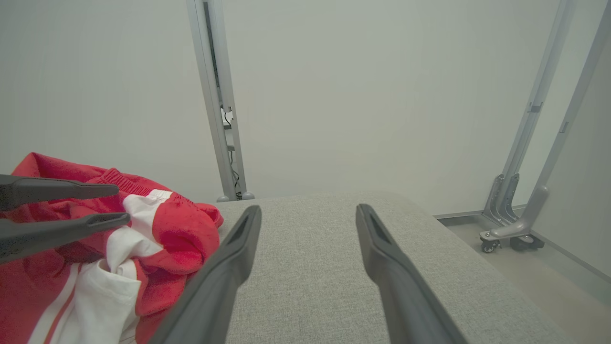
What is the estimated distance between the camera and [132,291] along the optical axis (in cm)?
16.4

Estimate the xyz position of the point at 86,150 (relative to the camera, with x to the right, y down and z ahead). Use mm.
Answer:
(-579, -62, 614)

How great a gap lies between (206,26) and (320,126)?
0.387 metres

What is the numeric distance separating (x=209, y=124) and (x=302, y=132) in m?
0.262

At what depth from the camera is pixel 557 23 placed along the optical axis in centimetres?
68.2

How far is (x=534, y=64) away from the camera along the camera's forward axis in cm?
73.0

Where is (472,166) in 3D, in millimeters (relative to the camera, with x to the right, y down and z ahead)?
(618, -25, 852)

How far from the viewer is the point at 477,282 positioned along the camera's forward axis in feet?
0.864

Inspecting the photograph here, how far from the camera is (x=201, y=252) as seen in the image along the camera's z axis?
23.9 centimetres

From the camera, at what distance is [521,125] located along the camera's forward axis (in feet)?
2.670

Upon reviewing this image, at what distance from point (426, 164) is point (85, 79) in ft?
3.311

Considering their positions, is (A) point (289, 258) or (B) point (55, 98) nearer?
(A) point (289, 258)

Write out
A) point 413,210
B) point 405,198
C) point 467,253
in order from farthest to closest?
point 405,198 → point 413,210 → point 467,253

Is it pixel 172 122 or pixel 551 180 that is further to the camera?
pixel 551 180

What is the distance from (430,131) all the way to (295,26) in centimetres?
52.4

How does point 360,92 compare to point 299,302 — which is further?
point 360,92

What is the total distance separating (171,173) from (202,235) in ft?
1.722

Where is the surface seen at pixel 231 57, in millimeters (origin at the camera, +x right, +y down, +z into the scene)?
(-182, -296, 598)

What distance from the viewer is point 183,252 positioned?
0.228 meters

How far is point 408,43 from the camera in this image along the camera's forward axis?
0.649 meters

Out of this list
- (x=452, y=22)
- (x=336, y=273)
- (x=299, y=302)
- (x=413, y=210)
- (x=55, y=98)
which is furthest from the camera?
(x=452, y=22)

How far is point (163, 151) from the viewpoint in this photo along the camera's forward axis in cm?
65.3

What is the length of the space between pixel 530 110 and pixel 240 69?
3.184 ft
